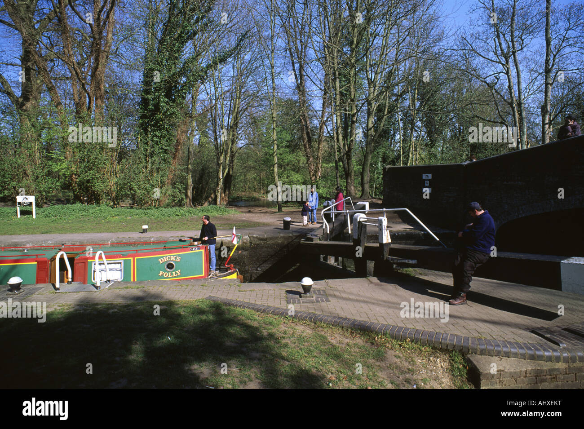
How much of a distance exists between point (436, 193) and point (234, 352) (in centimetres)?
1148

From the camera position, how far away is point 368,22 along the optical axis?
681 inches

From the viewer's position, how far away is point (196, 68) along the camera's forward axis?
2073cm

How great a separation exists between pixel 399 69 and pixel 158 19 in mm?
13837

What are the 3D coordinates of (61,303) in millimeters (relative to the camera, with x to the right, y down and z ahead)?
(-3737, 1441, 5574)

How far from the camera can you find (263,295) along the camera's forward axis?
6113 millimetres

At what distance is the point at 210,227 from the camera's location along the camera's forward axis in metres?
9.65

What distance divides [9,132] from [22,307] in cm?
1779

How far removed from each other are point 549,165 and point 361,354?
22.6 feet

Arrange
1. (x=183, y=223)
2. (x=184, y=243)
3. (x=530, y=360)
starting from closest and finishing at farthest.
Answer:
1. (x=530, y=360)
2. (x=184, y=243)
3. (x=183, y=223)

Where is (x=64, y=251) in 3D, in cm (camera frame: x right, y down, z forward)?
(-552, 90, 833)

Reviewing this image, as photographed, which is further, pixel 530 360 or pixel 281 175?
pixel 281 175

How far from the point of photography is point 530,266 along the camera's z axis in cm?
479

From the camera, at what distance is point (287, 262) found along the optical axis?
12.3 metres

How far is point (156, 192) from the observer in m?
19.3

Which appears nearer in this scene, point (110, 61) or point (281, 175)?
point (110, 61)

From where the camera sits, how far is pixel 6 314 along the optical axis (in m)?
4.90

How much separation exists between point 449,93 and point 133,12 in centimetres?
2039

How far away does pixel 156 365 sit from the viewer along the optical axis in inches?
138

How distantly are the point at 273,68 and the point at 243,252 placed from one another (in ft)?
45.9

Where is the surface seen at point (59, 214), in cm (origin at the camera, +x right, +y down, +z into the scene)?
(-1127, 2, 1667)

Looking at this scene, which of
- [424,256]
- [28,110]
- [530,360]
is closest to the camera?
[530,360]

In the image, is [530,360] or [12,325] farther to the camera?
[12,325]
